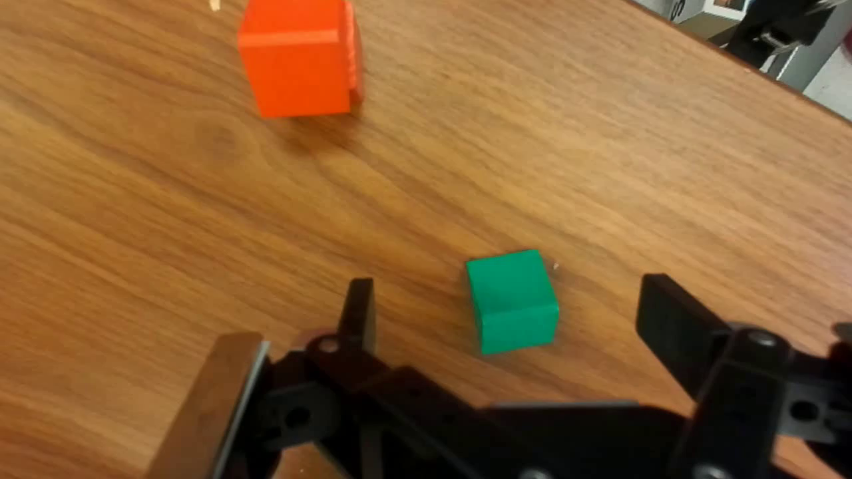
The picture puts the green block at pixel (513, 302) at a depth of 179 millimetres.
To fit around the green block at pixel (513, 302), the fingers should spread 31 millimetres.
